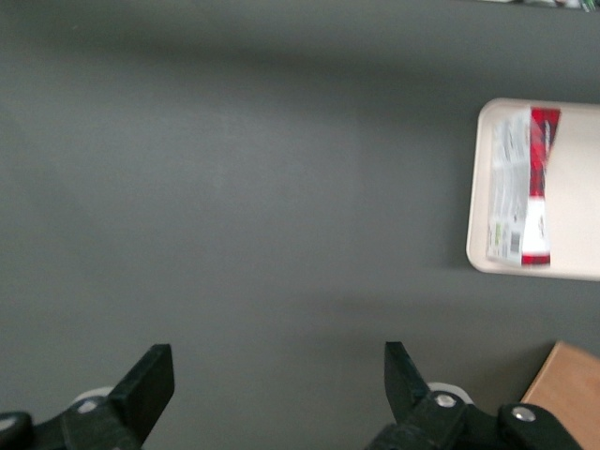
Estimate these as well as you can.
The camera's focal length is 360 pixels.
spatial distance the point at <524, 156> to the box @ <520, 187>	4.2 cm
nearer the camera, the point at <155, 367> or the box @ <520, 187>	the point at <155, 367>
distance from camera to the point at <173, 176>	56.9 cm
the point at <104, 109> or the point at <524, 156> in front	the point at <524, 156>
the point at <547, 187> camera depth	57.0 cm
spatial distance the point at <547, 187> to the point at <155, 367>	63.2 cm
